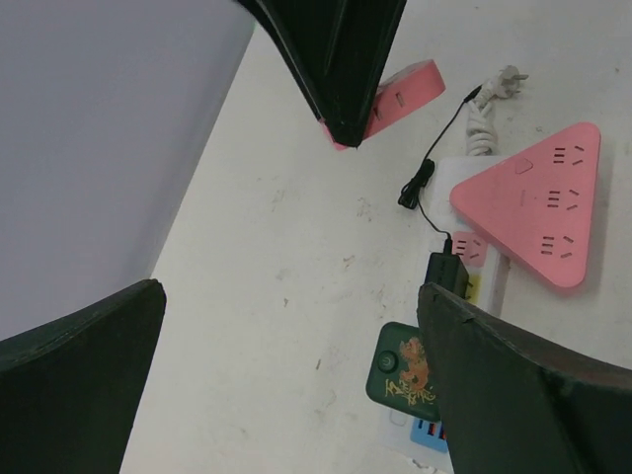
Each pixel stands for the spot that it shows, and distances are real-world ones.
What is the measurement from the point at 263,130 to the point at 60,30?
1.014 feet

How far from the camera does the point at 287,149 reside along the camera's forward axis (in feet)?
2.098

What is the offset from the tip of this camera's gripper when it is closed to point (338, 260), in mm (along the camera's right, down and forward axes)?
(36, 10, 375)

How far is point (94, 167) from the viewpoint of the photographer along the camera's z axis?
0.641 meters

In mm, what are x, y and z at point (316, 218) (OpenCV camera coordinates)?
(0, -24, 564)

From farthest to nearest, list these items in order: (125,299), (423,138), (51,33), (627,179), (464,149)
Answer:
(51,33)
(423,138)
(464,149)
(627,179)
(125,299)

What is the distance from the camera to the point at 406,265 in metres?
0.476

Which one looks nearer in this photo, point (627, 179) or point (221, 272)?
point (627, 179)

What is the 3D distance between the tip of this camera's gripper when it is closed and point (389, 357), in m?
0.167

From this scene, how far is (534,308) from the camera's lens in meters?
0.394

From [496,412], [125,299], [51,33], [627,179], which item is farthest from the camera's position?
[51,33]

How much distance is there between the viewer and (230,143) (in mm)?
717

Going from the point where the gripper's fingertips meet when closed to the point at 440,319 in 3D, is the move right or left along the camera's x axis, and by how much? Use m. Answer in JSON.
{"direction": "right", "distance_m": 0.046}

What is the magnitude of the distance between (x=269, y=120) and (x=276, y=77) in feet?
0.287

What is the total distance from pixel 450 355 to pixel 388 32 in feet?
0.452

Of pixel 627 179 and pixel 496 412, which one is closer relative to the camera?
pixel 496 412

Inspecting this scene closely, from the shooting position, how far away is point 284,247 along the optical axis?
1.883ft

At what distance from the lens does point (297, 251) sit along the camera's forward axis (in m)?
0.560

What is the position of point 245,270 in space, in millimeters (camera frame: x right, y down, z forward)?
(-99, 46, 596)

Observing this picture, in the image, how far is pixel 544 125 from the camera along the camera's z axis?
0.453 metres

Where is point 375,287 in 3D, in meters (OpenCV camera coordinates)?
(0.067, 0.058, 0.484)

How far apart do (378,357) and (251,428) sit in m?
0.276

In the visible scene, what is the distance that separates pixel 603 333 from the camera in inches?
14.22

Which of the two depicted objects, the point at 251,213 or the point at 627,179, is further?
the point at 251,213

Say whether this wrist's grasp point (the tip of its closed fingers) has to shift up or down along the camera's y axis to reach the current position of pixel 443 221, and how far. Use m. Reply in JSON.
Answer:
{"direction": "up", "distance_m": 0.034}

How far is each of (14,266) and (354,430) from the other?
1.646 ft

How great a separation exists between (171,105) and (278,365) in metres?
0.485
